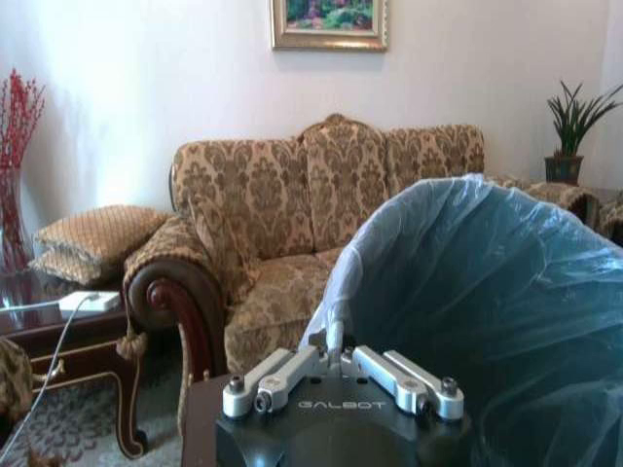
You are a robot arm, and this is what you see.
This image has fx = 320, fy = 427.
Looking at this photo, what's the depth of pixel x=542, y=350?
Answer: 0.23 m
From this vantage point, how far off is pixel x=359, y=155?
Answer: 1.96 m
Which of these is closer to the viewer: pixel x=586, y=179 or pixel x=607, y=277?
Answer: pixel x=607, y=277
How far is pixel x=577, y=266 from me, looking through this camera?
Answer: 0.22 m
